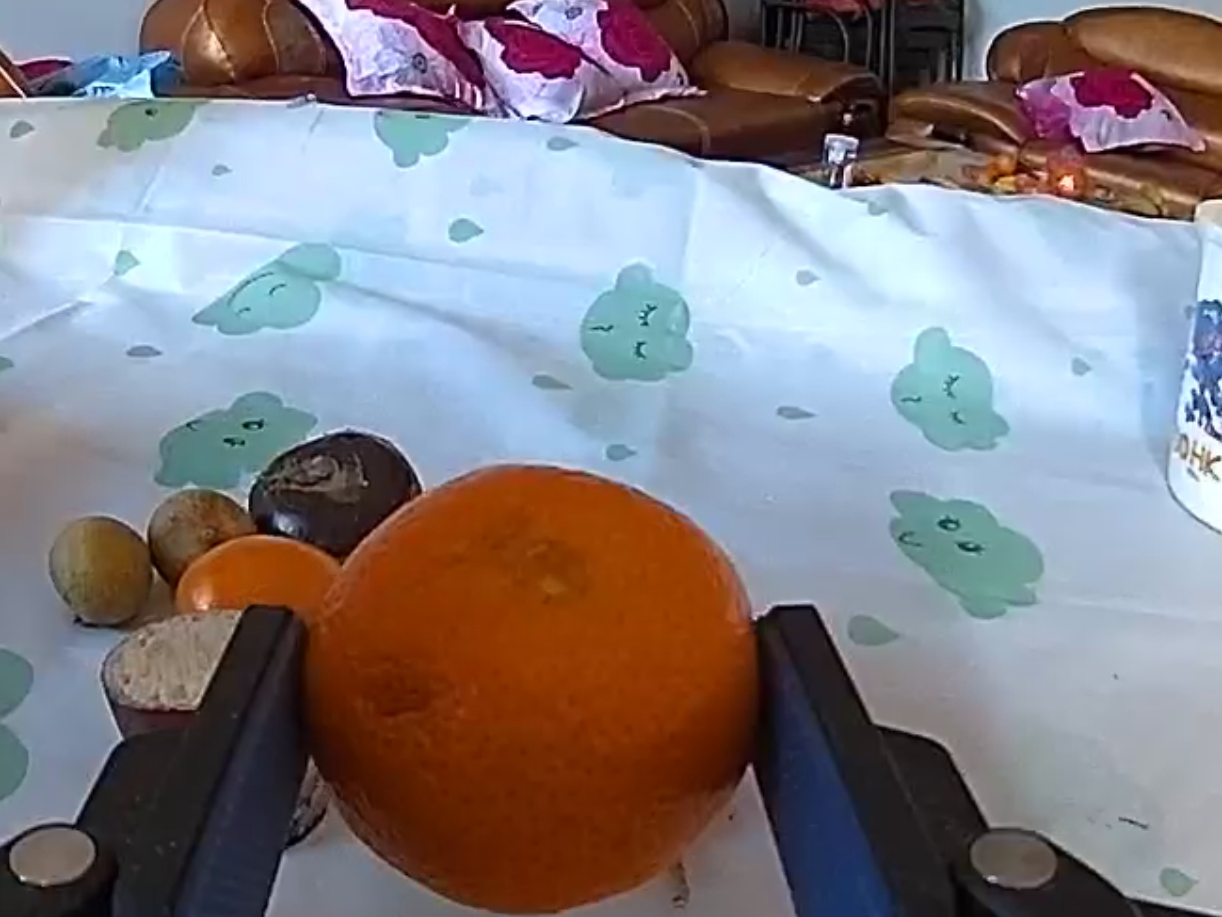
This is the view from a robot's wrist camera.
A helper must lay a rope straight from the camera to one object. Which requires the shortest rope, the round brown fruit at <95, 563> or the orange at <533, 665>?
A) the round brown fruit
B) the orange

B

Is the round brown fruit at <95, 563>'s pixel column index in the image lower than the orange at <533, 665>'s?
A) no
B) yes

B

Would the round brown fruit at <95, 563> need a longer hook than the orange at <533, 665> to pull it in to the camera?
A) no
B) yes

B

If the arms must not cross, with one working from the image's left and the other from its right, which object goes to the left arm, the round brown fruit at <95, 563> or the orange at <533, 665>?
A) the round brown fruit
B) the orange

A

